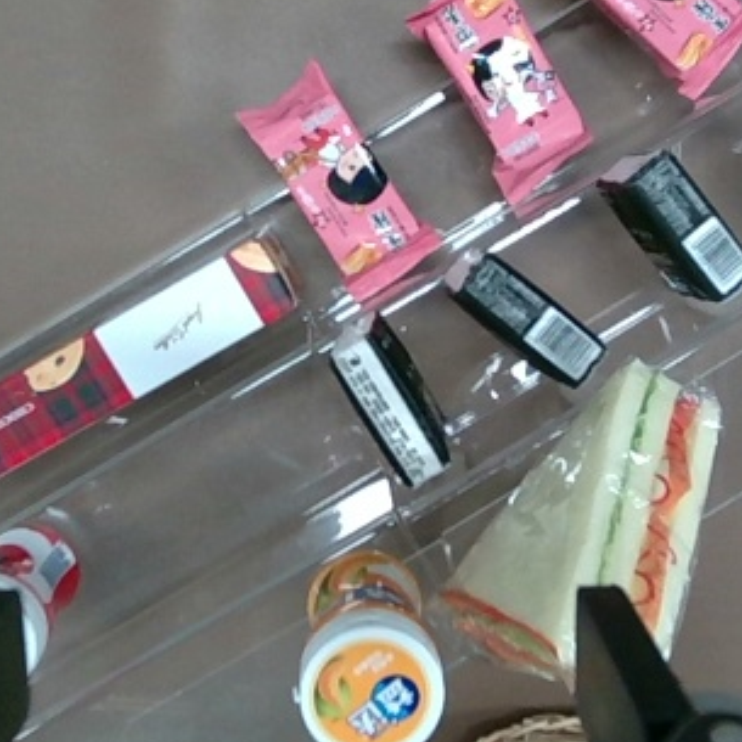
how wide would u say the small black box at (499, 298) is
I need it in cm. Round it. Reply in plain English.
The true width of the small black box at (499, 298) is 3 cm.
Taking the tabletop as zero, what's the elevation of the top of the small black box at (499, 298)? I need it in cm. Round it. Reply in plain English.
The top of the small black box at (499, 298) is 15 cm above the tabletop.
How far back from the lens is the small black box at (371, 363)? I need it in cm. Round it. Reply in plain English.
Seen from the camera, the small black box at (371, 363) lies at a depth of 43 cm.
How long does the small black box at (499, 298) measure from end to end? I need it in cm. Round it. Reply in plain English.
The actual length of the small black box at (499, 298) is close to 8 cm.
